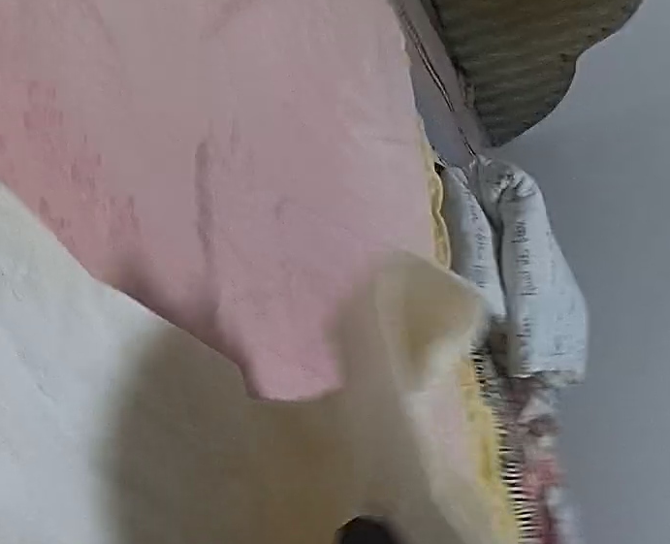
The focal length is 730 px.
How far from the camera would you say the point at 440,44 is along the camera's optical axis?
5.748ft

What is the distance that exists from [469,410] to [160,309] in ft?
1.791

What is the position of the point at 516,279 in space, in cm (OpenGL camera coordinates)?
(26.5, -0.9, -104.1)

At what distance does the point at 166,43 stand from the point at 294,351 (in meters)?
0.165

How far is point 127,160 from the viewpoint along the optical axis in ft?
0.894

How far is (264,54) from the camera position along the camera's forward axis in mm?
442

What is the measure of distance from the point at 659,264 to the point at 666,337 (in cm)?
20.9

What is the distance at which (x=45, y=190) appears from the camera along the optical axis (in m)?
0.221

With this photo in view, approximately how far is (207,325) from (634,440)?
165.5cm

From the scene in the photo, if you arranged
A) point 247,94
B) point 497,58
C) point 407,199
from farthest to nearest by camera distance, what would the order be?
point 497,58 > point 407,199 > point 247,94

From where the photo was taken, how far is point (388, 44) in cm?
82.5

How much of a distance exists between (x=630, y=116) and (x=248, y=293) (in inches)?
76.09

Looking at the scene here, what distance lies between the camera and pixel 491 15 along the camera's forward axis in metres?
1.702

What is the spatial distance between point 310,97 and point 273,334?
22.0 centimetres

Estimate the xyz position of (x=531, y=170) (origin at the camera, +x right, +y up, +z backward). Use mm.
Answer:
(560, 306, -2048)

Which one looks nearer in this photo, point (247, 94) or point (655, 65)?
point (247, 94)

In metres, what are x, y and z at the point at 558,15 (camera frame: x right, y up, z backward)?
(0.530, 0.673, -1.707)

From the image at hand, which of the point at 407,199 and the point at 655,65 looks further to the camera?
the point at 655,65

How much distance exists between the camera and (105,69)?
0.271m

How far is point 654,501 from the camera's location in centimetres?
161.6

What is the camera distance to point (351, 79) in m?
0.622

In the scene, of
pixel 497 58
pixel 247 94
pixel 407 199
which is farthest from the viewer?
pixel 497 58
